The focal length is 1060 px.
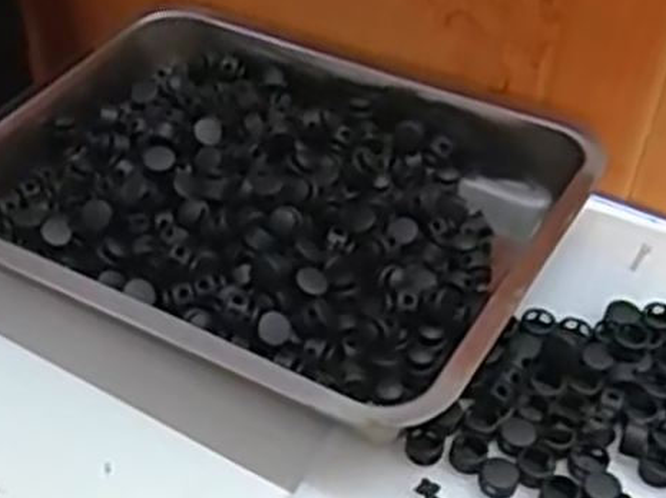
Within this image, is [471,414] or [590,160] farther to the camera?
[590,160]

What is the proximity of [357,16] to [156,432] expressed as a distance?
282 mm

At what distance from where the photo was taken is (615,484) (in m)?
0.463

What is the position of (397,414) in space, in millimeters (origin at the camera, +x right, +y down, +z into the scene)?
(27, 69, 440)

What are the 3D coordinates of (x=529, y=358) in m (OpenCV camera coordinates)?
(0.094, 0.053, 0.511)

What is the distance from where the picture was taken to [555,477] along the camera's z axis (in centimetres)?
46.9

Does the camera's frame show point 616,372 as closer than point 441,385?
No

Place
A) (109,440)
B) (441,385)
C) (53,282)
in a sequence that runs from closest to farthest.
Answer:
1. (441,385)
2. (109,440)
3. (53,282)

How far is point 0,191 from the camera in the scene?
58.6 centimetres

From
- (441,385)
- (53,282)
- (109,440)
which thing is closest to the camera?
(441,385)

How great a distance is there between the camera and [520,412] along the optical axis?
48.9cm

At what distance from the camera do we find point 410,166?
605 millimetres

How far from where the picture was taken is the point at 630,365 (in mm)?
511

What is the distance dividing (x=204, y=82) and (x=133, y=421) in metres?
0.243

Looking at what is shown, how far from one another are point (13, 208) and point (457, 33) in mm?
268

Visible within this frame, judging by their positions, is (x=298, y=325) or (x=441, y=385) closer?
(x=441, y=385)

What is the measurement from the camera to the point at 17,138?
1.988 feet

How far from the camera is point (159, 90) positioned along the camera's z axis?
64.5 cm

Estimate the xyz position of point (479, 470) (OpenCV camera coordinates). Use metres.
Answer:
(0.064, 0.098, 0.469)

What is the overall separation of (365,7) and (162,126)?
0.139 meters

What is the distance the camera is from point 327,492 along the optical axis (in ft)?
1.515

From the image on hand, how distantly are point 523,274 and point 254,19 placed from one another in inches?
10.98

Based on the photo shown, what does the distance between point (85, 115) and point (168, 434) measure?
8.96 inches
